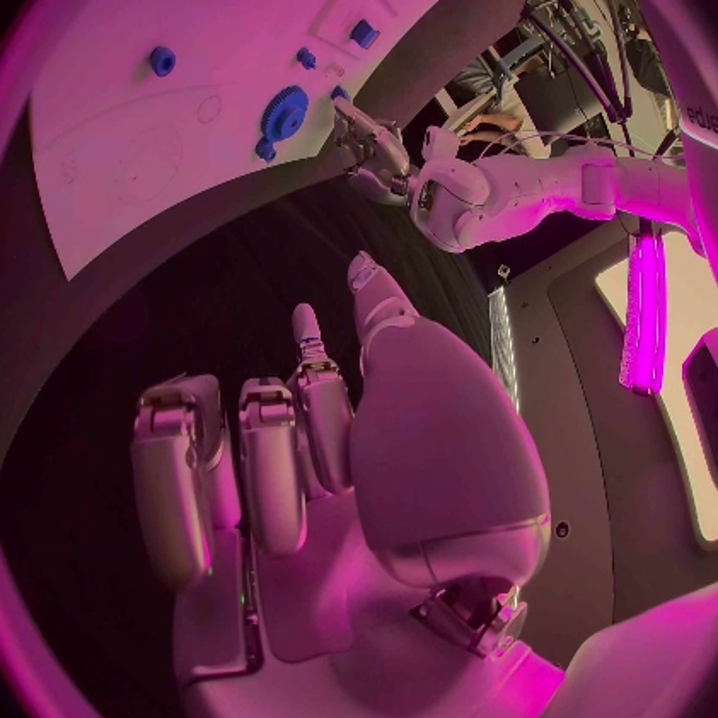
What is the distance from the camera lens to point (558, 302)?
1673mm

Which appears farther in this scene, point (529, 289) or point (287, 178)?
point (529, 289)

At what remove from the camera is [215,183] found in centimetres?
21.4

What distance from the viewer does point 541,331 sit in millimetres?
1686

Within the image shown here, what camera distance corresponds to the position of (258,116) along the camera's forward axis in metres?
0.182

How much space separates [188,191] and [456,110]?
1.657m

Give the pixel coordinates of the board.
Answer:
[152, 154]

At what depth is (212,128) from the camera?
0.148 meters

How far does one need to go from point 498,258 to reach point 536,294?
2.120 ft

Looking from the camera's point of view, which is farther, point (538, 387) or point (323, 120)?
point (538, 387)

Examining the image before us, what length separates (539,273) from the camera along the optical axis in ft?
6.829

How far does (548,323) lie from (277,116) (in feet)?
7.680

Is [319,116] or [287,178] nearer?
[319,116]

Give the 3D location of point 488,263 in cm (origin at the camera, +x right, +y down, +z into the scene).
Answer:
(161.7, -95.8, 251.3)

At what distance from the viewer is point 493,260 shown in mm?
2460

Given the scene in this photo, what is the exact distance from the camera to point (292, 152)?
29.5 centimetres

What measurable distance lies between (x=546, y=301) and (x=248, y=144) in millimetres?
2575

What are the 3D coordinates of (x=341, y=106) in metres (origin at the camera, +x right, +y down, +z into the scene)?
(-0.025, -0.270, 0.237)
